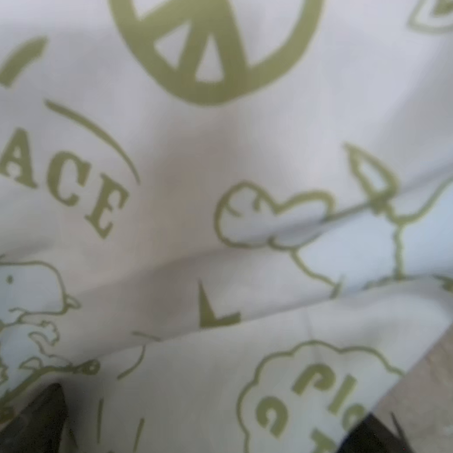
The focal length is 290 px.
Should the TCP slide left or right to align with the cloth at (112, 129)? -> left
up/down in my cam frame to face the cloth at (112, 129) -> up
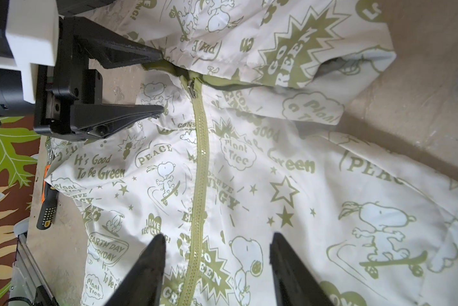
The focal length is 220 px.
Should the TCP slide left or right to align with the cloth at (259, 12)? -> right
up/down in my cam frame to face the cloth at (259, 12) -> up
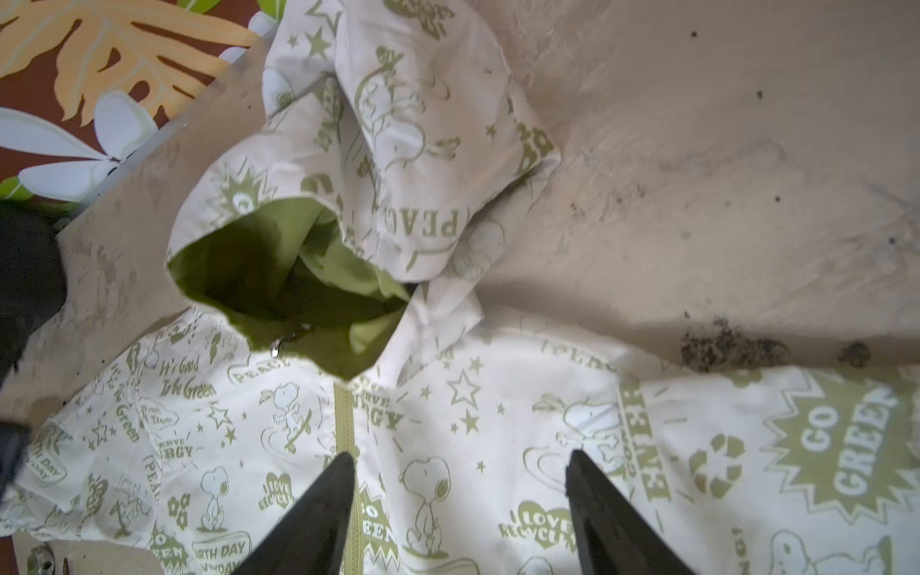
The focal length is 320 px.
Should the TCP slide left or right to align with the hood at (343, 228)? -> left
up/down in my cam frame to face the hood at (343, 228) -> up
